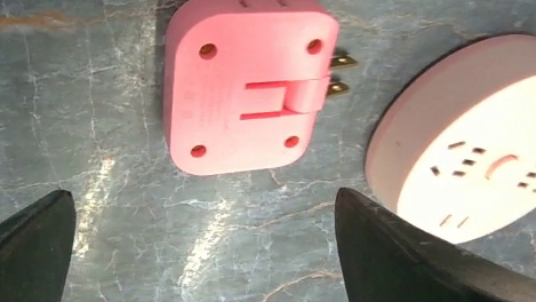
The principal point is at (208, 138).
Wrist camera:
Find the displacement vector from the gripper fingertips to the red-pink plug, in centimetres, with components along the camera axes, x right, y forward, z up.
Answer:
1.5, 1.5, 3.7
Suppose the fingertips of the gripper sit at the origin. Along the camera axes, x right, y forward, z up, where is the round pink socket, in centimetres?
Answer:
11.4, 4.8, 1.9
